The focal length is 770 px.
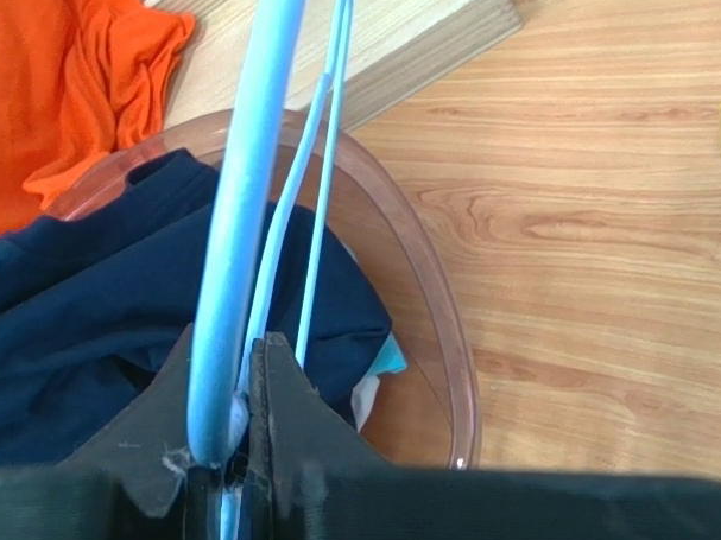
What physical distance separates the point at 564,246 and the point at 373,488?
48.7 cm

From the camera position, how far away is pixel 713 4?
0.518 metres

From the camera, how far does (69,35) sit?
28.74 inches

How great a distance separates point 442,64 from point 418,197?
0.104 metres

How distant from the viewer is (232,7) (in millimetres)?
734

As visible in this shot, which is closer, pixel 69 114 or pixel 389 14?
pixel 389 14

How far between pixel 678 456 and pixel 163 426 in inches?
15.77

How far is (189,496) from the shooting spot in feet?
0.225

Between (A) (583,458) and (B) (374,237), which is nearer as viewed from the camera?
(A) (583,458)

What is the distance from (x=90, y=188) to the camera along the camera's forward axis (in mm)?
569

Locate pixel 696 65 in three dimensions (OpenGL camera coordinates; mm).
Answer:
(205, 127, -508)

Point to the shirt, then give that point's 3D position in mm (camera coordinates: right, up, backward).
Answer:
[82,324], at (-147, -29, -388)

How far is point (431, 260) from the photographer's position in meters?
0.421

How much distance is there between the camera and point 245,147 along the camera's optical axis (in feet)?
0.317

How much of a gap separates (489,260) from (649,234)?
0.095 meters

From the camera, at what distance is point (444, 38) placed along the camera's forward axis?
1.852 feet

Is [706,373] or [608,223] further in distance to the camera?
[608,223]

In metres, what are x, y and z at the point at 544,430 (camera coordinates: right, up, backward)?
(0.105, -0.094, -0.470)

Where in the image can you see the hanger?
(242, 209)
